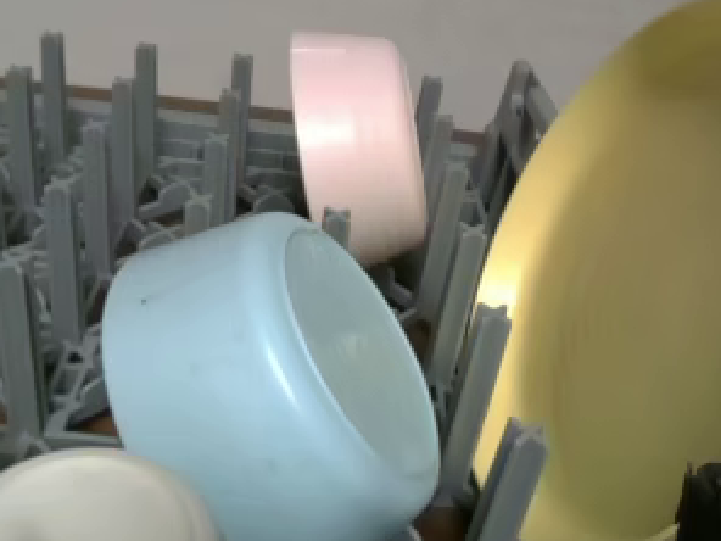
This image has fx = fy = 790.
Operator: Which lies at a shorter distance from the camera: pixel column 583, row 481 or pixel column 532, row 120?
Robot: pixel column 583, row 481
Operator: Distance of pixel column 500, row 166 from the lens? [mm] Leave out the unit.
Robot: 470
Operator: How far back from the lens is pixel column 269, row 430? [mm] Leave out the unit.
Robot: 192
Operator: Pixel column 196, row 64 vs pixel column 103, row 481, which is nearer the lens?
Robot: pixel column 103, row 481
Operator: Compute the depth of pixel column 476, row 62 in camera coordinates. [mm] Leave out the unit.
Robot: 595
